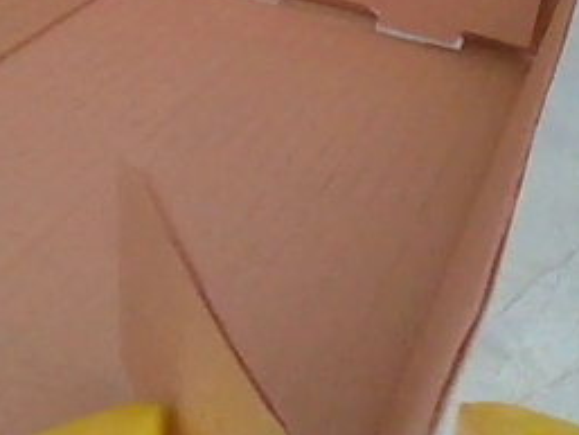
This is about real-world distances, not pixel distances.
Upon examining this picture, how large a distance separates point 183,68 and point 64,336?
72mm

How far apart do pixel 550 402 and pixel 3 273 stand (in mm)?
176

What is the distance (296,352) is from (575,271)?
0.162 metres

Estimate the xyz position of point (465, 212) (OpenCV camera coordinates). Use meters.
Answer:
(0.030, -0.001, 0.154)

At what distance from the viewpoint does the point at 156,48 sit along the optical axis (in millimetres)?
187

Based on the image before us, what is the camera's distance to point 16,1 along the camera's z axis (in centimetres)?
18.0

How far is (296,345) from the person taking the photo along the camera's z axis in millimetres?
132

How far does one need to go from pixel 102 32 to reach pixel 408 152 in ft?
0.241

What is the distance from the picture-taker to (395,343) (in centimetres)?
13.3

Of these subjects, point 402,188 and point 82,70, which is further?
point 82,70

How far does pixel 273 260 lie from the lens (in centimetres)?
14.4

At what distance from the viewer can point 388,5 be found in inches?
7.56

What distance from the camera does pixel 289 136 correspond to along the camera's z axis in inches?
6.60

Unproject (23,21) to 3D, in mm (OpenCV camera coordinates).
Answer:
(-56, -41, 182)

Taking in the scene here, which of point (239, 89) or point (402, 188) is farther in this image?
point (239, 89)

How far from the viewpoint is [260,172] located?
0.159 meters

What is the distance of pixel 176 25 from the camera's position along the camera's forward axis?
0.194 m

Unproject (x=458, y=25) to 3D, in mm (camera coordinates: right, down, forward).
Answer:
(37, -41, 187)

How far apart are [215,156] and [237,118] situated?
12 millimetres
